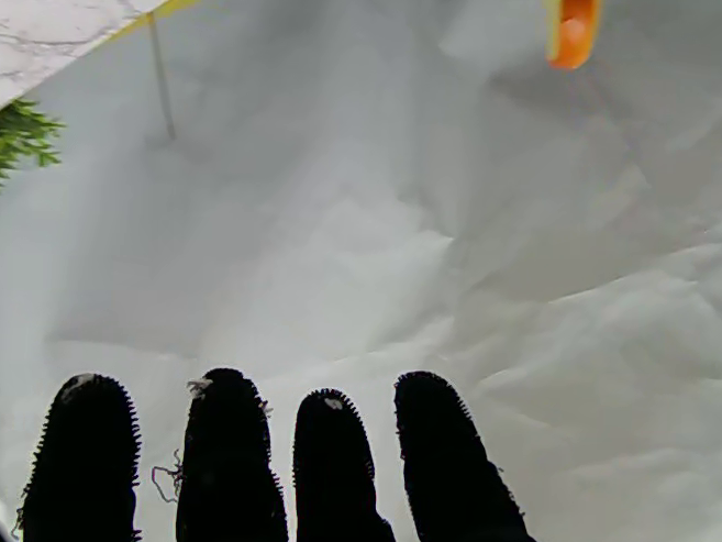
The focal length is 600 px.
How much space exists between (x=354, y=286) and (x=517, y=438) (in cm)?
30.3

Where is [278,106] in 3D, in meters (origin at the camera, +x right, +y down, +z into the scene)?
(-0.106, -0.214, 0.782)

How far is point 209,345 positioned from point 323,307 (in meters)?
0.15

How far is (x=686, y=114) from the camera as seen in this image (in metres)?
0.75

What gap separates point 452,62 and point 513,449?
545 mm

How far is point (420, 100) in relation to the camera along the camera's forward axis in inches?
33.16

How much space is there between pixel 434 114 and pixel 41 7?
521 mm

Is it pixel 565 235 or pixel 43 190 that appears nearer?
pixel 43 190

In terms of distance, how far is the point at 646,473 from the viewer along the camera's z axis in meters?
0.74

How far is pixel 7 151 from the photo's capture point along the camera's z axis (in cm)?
71.5

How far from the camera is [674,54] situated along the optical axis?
2.494ft

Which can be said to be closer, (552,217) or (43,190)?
(43,190)

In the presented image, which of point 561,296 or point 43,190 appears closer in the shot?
point 43,190

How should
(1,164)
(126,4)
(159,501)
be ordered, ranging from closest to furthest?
(126,4) → (1,164) → (159,501)

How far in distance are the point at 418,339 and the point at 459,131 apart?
0.987ft

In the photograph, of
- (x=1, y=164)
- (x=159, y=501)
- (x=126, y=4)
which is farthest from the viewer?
(x=159, y=501)

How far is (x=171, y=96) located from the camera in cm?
75.8

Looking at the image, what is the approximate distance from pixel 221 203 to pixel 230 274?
0.09 metres

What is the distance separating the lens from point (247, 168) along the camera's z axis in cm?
77.9

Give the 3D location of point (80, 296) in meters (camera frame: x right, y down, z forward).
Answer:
(-0.351, 0.032, 0.765)

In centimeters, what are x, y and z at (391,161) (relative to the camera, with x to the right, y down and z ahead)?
(4.3, -15.2, 82.8)

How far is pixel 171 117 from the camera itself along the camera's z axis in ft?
2.50

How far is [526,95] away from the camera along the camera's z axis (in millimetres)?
828
